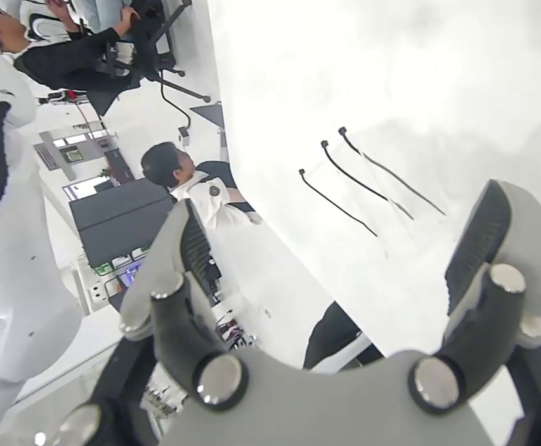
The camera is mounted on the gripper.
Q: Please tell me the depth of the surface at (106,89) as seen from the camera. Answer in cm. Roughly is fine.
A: 198 cm
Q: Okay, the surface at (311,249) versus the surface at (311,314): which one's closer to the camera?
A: the surface at (311,249)
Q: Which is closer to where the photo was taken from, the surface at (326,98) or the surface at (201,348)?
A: the surface at (201,348)
